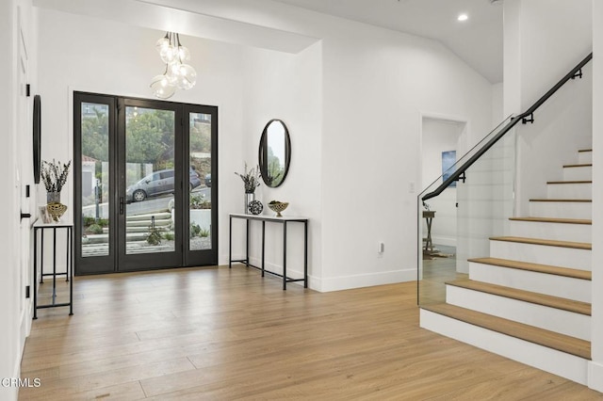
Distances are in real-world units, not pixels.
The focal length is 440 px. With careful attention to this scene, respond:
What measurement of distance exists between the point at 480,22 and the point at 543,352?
4.11m

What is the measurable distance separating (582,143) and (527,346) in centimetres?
272

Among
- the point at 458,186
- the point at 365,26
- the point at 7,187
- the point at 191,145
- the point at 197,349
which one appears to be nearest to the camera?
the point at 7,187

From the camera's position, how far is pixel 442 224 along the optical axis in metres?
3.60

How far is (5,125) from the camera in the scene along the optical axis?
2.04m

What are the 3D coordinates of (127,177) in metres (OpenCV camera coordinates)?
(-2.43, -0.32, 6.14)

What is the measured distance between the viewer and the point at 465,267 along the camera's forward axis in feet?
12.0

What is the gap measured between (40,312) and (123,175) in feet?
8.29

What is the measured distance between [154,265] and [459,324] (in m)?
4.51

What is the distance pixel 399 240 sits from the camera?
548 cm

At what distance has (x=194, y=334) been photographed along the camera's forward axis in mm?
3367

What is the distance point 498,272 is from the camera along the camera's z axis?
347 cm

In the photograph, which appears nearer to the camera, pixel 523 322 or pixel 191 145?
pixel 523 322

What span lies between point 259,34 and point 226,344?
323 centimetres

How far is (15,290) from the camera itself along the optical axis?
2348mm

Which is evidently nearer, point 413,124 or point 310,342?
point 310,342

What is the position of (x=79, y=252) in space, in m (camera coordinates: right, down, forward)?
(-2.94, 0.69, 5.82)

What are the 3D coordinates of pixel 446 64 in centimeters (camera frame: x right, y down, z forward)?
(196, -184, 595)

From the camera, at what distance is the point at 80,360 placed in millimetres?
2818

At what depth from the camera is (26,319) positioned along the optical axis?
10.7 ft

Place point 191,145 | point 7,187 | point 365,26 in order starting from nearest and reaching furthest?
point 7,187, point 365,26, point 191,145

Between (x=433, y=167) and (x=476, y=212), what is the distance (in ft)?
10.6
